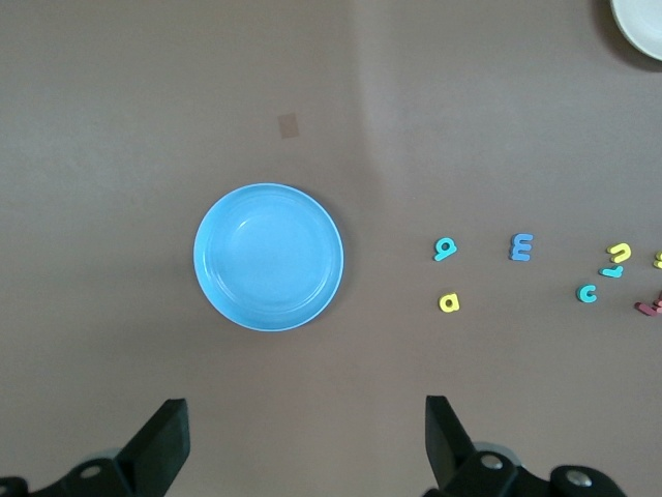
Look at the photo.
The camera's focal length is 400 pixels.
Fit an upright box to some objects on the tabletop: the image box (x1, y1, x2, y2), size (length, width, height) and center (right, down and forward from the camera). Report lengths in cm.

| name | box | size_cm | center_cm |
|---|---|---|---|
| blue plate | [193, 183, 343, 331] | [19.4, 19.3, 2.1] | [-8.4, 1.3, 54.2] |

